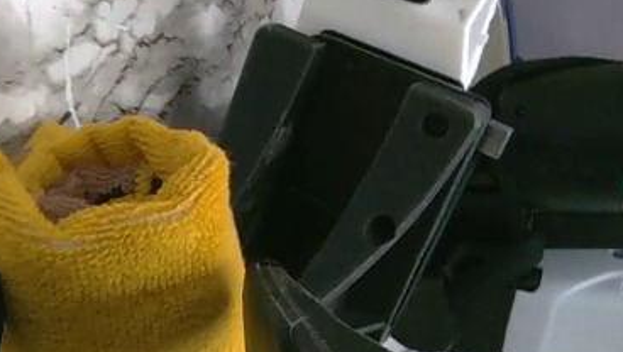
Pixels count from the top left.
1. Could you estimate how far the point at x=479, y=325 is from the camera? Answer in a sentence.
Along the camera's viewing axis, the point at x=479, y=325 is 350 millimeters out.
2. Tell me which of the point at x=378, y=134 and the point at x=207, y=317 sits nearer to the lens. Answer in a sentence.
Between the point at x=378, y=134 and the point at x=207, y=317, the lens is nearest to the point at x=207, y=317.
3. The point at x=364, y=109 closer than the point at x=46, y=173? True or false?
False.
4. What is the distance between the camera and the point at x=168, y=16? Use a full sentence.
The distance between the camera and the point at x=168, y=16 comes out to 247 millimeters.
5. Where along the depth axis is the point at x=562, y=175, counting from the camera? Answer in a sentence.
In this image, the depth of the point at x=562, y=175 is roughly 293 millimeters.
6. How far is the point at x=562, y=175 from the point at x=46, y=173? Answer in a sentence.
The vector from the point at x=562, y=175 to the point at x=46, y=173 has a length of 200 millimeters.
7. Checking: how far is the point at x=207, y=317 from the point at x=479, y=325? Answer in a sentence.
The point at x=207, y=317 and the point at x=479, y=325 are 223 millimeters apart.
